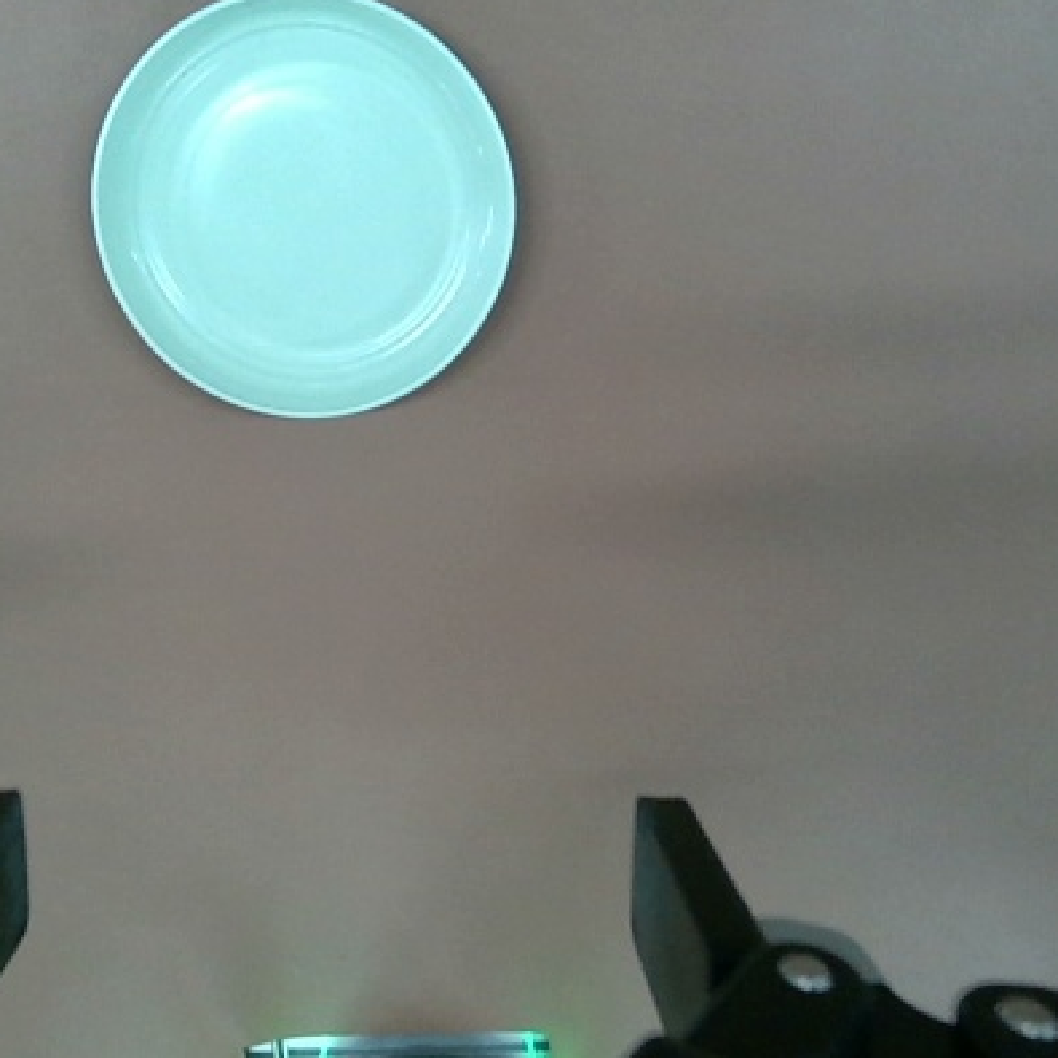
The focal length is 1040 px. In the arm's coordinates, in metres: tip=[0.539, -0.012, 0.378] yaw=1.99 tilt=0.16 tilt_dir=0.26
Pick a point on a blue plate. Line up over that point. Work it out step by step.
Blue plate: at (304, 178)
Going straight down, the gripper lands at: (397, 360)
Offset right in the picture ~ -0.045 m
Offset up in the picture ~ 0.089 m
Picture right, in the arm's axes = (cos(yaw), sin(yaw)) = (cos(1.99), sin(1.99)) = (-0.407, 0.913)
Picture up, in the arm's axes = (-sin(yaw), cos(yaw)) = (-0.913, -0.407)
Move = offset right * picture right + offset up * picture up = -0.045 * (-0.407, 0.913) + 0.089 * (-0.913, -0.407) = (-0.063, -0.077) m
Target = tip + move = (0.539, -0.012) + (-0.063, -0.077) = (0.476, -0.089) m
Distance to move = sqrt((-0.063)**2 + (-0.077)**2) = 0.099 m
Lined up before the move (within 0.02 m)? 0.099 >= 0.02, so no
